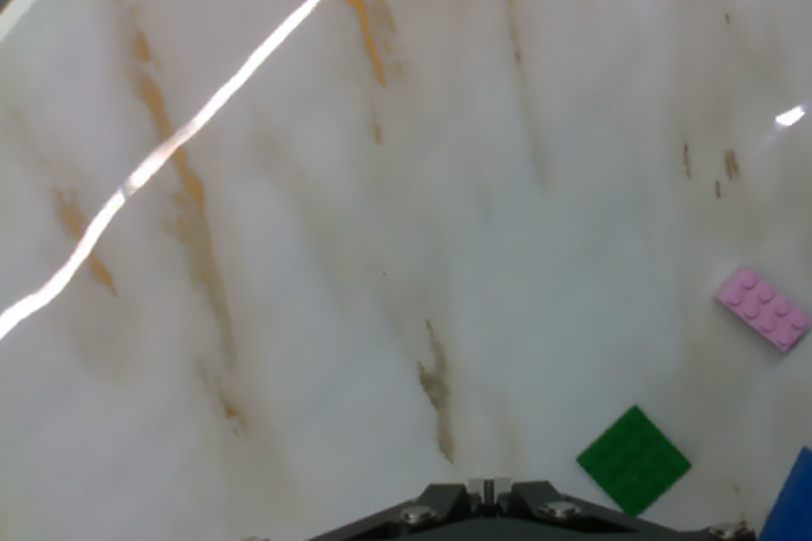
[request] Treating the picture as a map oriented with south at the top, which is further south: the pink brick at pixel [752, 299] or the blue brick at pixel [801, 511]?
[reply] The pink brick.
[request] Turn the image a quarter turn counterclockwise. Which of the pink brick at pixel [752, 299] or the blue brick at pixel [801, 511] would then be further left?
[reply] The pink brick.
